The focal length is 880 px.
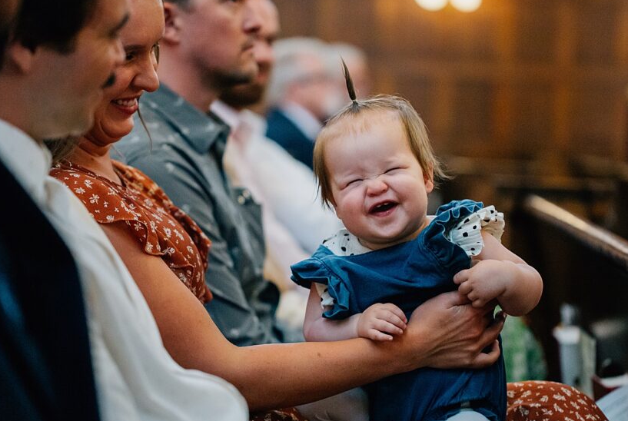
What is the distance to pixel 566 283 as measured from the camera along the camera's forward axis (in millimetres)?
3318

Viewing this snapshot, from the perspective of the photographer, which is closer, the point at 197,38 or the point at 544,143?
the point at 197,38

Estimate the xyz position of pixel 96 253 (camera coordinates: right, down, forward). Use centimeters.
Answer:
(-28, 6, 111)

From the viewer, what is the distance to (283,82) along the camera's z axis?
238 inches

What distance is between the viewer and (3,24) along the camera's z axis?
1.05m

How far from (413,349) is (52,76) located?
2.30 ft

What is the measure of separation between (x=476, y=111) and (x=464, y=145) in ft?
1.35

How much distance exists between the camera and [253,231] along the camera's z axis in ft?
7.99

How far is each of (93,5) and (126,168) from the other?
24.2 inches

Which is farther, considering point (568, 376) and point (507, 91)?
point (507, 91)

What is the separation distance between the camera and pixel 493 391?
4.83 ft

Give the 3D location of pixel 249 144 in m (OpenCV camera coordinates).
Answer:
(-0.27, -0.28, 3.71)

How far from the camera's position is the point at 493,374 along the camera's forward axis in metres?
1.49

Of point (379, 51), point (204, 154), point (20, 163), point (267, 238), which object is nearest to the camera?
point (20, 163)

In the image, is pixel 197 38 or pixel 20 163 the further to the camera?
pixel 197 38

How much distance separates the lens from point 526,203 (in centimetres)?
401

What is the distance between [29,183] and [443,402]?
2.46 ft

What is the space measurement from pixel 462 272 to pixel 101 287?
0.58 m

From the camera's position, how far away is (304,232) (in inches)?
139

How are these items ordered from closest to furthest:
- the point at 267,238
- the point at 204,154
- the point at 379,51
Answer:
1. the point at 204,154
2. the point at 267,238
3. the point at 379,51

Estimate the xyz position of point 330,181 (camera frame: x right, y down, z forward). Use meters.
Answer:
(0.03, -0.05, 1.50)

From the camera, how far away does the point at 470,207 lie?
4.86 ft

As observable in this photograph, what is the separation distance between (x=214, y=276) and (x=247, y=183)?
4.80ft
